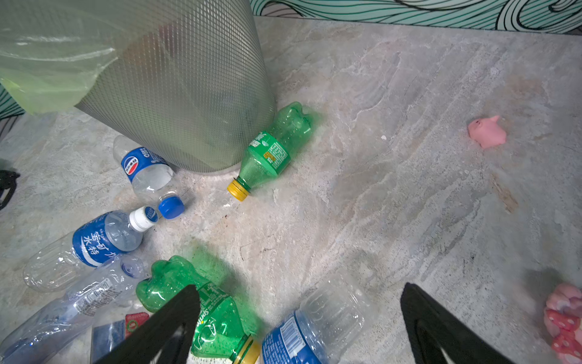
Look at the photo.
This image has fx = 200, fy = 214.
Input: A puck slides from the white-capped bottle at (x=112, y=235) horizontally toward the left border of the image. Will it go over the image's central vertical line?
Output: No
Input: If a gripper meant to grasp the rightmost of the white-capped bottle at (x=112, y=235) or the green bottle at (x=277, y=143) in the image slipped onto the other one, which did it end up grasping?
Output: The white-capped bottle
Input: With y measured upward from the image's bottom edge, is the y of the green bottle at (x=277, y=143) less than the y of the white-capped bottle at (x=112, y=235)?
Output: No
